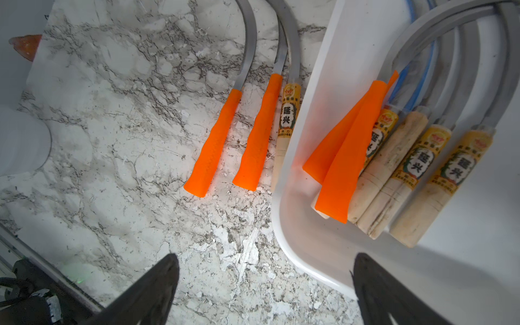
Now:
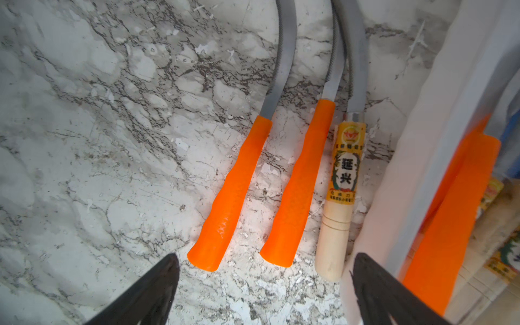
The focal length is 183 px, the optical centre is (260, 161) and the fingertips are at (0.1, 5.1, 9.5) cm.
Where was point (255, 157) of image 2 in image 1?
[231, 116]
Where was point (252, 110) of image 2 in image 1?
[229, 87]
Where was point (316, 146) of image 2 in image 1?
[269, 104]
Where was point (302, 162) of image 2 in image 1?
[261, 116]
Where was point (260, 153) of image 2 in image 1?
[235, 114]
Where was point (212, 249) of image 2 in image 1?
[200, 180]
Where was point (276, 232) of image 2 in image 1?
[243, 164]
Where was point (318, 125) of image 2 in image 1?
[271, 90]
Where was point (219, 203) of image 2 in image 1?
[206, 148]
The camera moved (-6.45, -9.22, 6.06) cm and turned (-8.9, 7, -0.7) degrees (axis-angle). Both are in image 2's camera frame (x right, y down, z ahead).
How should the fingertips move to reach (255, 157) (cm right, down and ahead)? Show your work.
In image 1: (231, 116)
Lens distortion: small
Without the rotation = (231, 116) rotated by (8.9, -7, 0.7) degrees = (206, 82)
Disparity in y = 82 - 157 = -75 px
Pixels from centre = 82 - 161 = -79 px
Depth = (focal length * move down - pixels from centre * move ahead) / disparity = (183 * (-9.22) - (-79) * 6.06) / (-75) = (-1687.26 - (-478.74)) / (-75) = -1208.52 / (-75) = 16.1 cm
Right of the camera = (x - centre x) * depth / focal length = (255 - 260) * 16.1 / 183 = -0.4 cm
Down from the camera = (y - centre y) * depth / focal length = (157 - 161) * 16.1 / 183 = -0.4 cm
Offset = (right, down, depth) - fingertips = (-0.4, -0.4, 16.1) - (0.1, 5.1, 9.5) = (-0.5, -5.5, 6.6) cm
Between the fingers? no
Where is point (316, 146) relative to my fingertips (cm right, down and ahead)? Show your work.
In image 1: (269, 104)
Lens distortion: small
Without the rotation = (269, 104) rotated by (8.9, -7, 0.7) degrees = (247, 71)
Disparity in y = 71 - 146 = -75 px
Pixels from centre = 71 - 161 = -90 px
Depth = (focal length * move down - pixels from centre * move ahead) / disparity = (183 * (-9.22) - (-90) * 6.06) / (-75) = (-1687.26 - (-545.4)) / (-75) = -1141.86 / (-75) = 15.2 cm
Right of the camera = (x - centre x) * depth / focal length = (316 - 260) * 15.2 / 183 = 4.7 cm
Down from the camera = (y - centre y) * depth / focal length = (146 - 161) * 15.2 / 183 = -1.2 cm
Offset = (right, down, depth) - fingertips = (4.7, -1.2, 15.2) - (0.1, 5.1, 9.5) = (4.6, -6.3, 5.7) cm
Between the fingers? no
